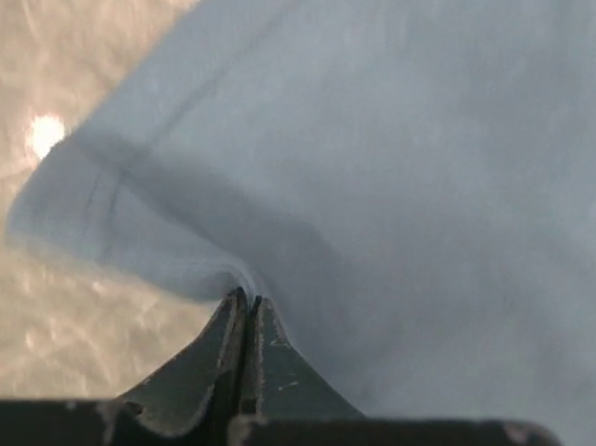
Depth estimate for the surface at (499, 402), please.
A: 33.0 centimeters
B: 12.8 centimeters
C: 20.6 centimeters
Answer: C
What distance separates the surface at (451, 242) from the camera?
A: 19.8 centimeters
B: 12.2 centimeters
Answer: A
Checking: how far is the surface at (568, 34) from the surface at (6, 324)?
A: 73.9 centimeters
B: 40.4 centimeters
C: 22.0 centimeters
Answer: C
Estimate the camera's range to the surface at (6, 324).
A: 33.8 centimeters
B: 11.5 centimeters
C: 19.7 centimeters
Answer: C
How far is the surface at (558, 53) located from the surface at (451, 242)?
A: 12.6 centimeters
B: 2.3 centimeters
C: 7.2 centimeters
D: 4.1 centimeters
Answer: C
